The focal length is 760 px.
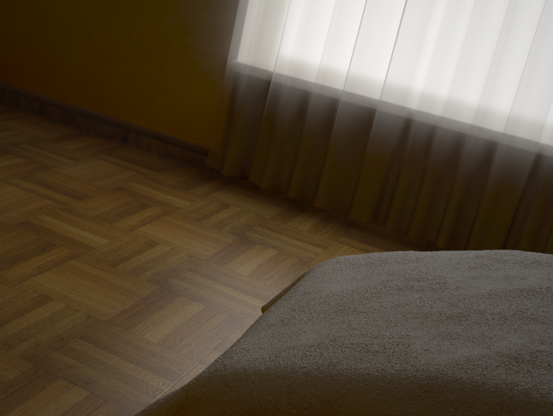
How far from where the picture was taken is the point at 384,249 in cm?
272

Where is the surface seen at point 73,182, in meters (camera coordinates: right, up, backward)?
(-0.73, 0.09, -2.67)

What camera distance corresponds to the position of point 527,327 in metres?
1.05

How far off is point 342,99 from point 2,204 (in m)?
1.23

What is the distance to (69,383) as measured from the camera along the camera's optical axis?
1.55 metres

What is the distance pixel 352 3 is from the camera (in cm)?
268

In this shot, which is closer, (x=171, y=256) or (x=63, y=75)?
(x=171, y=256)

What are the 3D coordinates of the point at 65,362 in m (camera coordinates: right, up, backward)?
(-0.45, -0.33, -1.62)

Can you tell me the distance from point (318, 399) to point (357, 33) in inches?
75.9

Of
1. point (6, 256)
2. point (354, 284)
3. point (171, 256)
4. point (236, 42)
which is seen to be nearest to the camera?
point (354, 284)

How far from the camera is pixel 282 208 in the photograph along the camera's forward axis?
9.48 ft

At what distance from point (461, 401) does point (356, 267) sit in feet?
1.76

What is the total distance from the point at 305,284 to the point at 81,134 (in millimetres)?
2144

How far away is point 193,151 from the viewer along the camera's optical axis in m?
3.14

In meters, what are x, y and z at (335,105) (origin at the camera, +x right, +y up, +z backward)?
(0.22, 0.38, -2.80)

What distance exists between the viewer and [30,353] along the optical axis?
1618 mm

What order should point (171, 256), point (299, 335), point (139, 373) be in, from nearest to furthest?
1. point (299, 335)
2. point (139, 373)
3. point (171, 256)

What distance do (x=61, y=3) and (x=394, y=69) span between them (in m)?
1.53

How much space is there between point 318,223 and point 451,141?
56cm

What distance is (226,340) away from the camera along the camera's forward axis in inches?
73.3

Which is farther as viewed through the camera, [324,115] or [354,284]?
[324,115]

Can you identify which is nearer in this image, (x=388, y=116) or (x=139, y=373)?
(x=139, y=373)

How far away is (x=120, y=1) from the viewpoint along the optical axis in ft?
10.2
